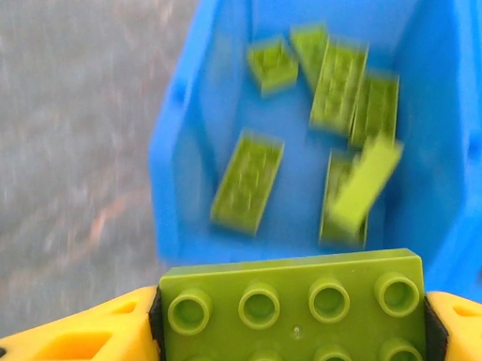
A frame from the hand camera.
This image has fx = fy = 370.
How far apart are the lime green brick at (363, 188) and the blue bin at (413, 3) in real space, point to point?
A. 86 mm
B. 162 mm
B.
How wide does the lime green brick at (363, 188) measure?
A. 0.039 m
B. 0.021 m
B.
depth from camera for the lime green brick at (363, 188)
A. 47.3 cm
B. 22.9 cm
B.
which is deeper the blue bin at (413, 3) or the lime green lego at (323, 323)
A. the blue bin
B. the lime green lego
A.
